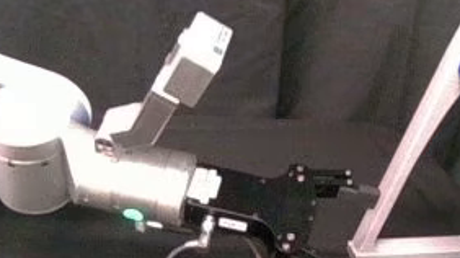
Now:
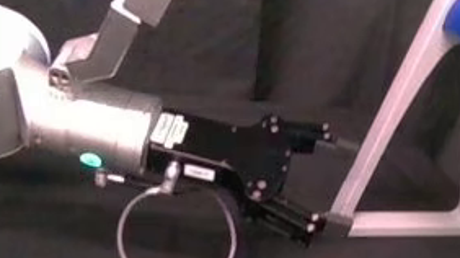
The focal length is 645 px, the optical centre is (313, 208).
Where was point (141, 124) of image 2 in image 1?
[178, 183]
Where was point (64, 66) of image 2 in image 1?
[109, 136]
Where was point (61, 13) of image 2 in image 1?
[90, 43]
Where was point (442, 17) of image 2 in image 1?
[458, 61]
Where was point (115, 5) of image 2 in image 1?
[155, 89]
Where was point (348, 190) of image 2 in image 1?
[370, 219]
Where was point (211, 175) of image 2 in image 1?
[243, 226]
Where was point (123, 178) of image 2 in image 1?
[161, 225]
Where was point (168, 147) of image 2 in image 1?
[204, 203]
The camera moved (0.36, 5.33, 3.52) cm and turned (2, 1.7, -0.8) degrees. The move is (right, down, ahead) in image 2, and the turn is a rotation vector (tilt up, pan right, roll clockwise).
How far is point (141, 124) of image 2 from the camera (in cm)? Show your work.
In image 1: (178, 183)
Lens distortion: small
With the camera's turn undone = (178, 183) rotated by (-2, -1.7, 0.8) degrees = (158, 203)
Shift in y = 203 - 124 = 79 px
Pixels from centre = 203 - 208 = -5 px
Depth = (focal length * move down - pixels from centre * move ahead) / shift = (645 * 5.33 - (-5) * 3.52) / 79 = (3437.85 - (-17.6)) / 79 = 3455.45 / 79 = 43.7 cm
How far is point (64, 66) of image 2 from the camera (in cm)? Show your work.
In image 1: (109, 136)
Lens distortion: small
With the camera's turn undone = (109, 136) rotated by (-2, -1.7, 0.8) degrees = (89, 155)
Shift in y = 155 - 66 = 89 px
Pixels from centre = 155 - 208 = -53 px
Depth = (focal length * move down - pixels from centre * move ahead) / shift = (645 * 5.33 - (-53) * 3.52) / 89 = (3437.85 - (-186.56)) / 89 = 3624.41 / 89 = 40.7 cm
